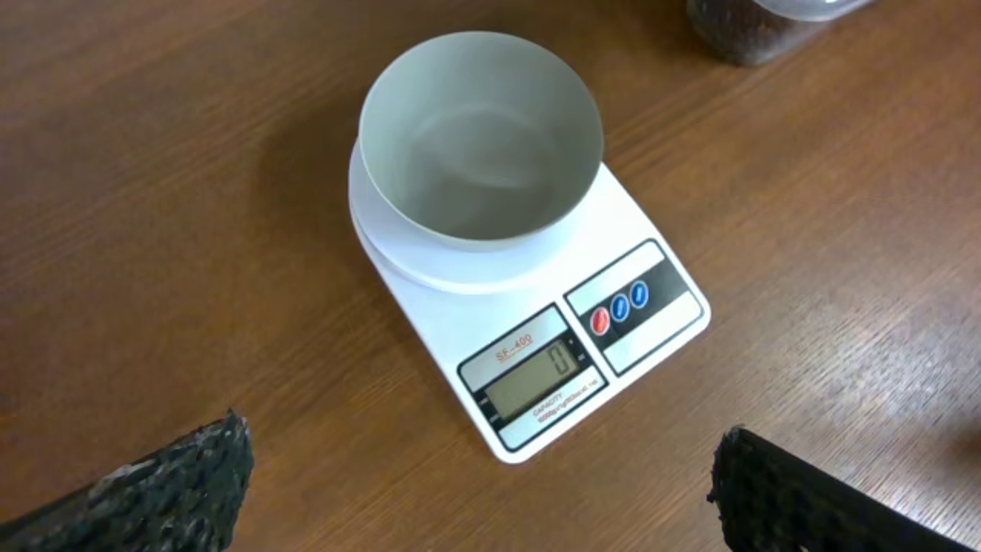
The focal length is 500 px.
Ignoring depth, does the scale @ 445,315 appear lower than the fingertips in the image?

No.

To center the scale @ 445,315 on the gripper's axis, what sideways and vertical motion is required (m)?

0.025 m to the left / 0.069 m down.

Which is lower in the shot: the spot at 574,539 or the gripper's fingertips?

The spot at 574,539.

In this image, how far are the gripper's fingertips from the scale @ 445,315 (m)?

0.185 m.

